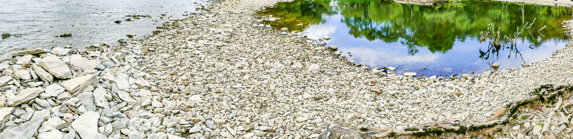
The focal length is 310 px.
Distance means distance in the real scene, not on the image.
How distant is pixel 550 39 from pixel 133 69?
1072 inches

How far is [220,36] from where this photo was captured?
19062 mm

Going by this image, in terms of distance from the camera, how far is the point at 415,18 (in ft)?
111

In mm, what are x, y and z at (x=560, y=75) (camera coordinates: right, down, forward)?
(11448, 254, 13109)

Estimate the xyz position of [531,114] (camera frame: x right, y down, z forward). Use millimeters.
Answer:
(4586, 839, 5871)

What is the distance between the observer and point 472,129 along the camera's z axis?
20.4 ft

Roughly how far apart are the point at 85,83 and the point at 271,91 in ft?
19.5

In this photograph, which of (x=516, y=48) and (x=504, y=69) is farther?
(x=516, y=48)

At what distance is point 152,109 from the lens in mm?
9539

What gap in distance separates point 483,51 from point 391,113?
13942 millimetres

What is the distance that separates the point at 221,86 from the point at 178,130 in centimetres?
324

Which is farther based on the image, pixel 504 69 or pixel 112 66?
pixel 504 69

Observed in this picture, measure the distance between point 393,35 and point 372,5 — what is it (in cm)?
2143

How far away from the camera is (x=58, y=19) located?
2219 cm

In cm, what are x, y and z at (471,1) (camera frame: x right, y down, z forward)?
(2970, -1092, 5041)

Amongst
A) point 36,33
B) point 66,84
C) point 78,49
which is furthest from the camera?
point 36,33

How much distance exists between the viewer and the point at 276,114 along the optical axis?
9.73 m

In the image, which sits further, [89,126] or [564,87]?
[89,126]

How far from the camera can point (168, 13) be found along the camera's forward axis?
28.7 meters

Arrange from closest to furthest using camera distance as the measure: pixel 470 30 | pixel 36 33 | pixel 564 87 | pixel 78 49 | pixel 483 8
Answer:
pixel 564 87 → pixel 78 49 → pixel 36 33 → pixel 470 30 → pixel 483 8

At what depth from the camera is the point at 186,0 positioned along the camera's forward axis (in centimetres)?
3928

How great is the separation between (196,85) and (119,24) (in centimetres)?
1421

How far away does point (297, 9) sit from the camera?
3662 centimetres
